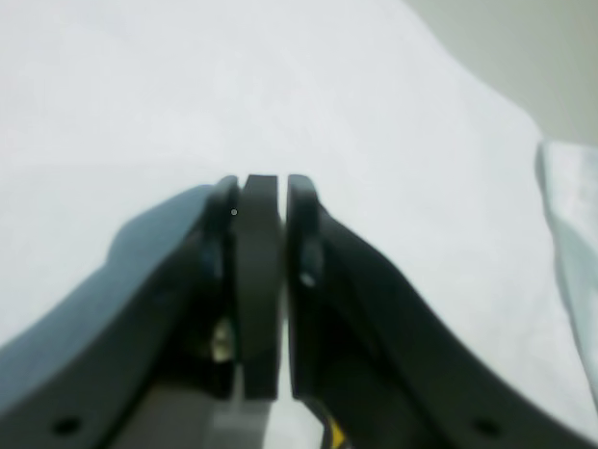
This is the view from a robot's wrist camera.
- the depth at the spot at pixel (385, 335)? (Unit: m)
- About 0.073 m.
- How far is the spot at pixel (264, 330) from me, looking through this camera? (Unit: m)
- About 0.096 m.
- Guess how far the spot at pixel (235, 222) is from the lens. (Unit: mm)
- About 98 mm.
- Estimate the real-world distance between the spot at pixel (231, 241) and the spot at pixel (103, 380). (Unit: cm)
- About 3.7 cm.
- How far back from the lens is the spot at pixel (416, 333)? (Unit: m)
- About 0.074 m.
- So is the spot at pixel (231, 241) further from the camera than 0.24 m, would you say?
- No.
